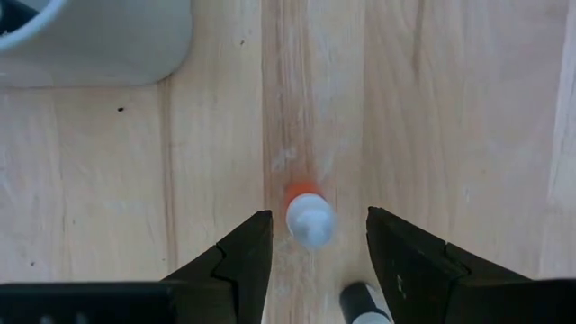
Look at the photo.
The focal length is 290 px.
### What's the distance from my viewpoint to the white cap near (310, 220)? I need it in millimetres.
104

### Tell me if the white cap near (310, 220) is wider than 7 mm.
yes

